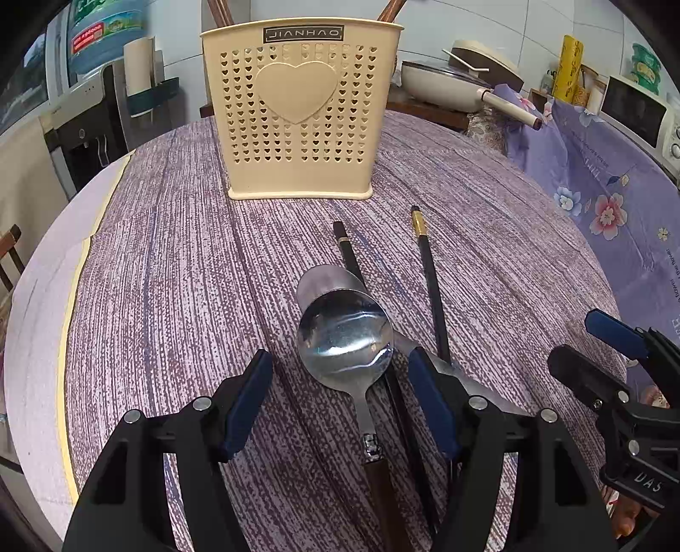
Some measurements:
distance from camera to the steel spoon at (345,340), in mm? 112 mm.
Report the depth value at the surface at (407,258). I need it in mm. 178 mm.
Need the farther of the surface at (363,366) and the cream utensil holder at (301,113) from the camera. The cream utensil holder at (301,113).
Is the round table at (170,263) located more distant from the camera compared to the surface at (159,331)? Yes.
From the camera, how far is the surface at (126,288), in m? 0.144 m.
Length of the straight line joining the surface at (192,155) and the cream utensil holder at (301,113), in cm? 22.5 cm.
